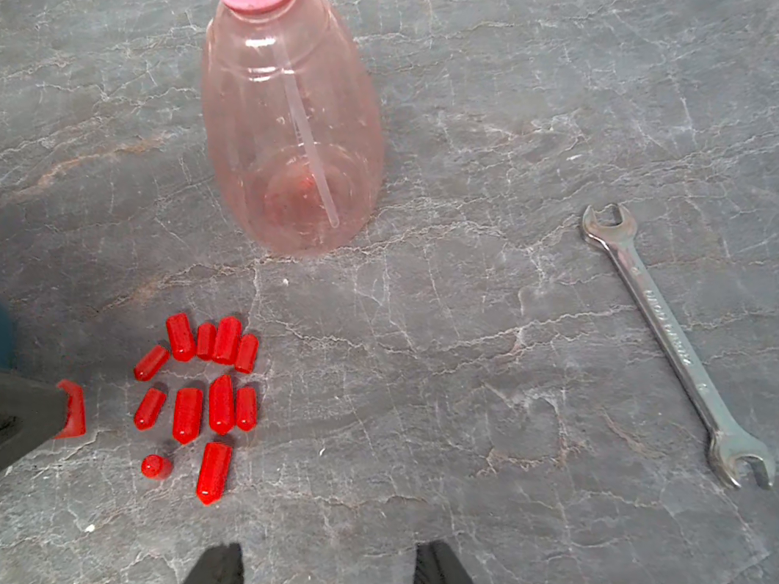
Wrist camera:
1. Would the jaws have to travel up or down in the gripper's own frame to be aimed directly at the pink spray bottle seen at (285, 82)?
up
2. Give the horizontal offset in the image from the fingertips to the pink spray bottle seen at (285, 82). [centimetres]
left: 1.8
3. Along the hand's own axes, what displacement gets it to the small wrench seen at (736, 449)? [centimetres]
right: 16.9, down: 5.5, forward: 9.7
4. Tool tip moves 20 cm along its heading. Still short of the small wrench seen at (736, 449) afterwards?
No
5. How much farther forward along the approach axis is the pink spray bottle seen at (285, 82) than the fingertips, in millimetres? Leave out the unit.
142
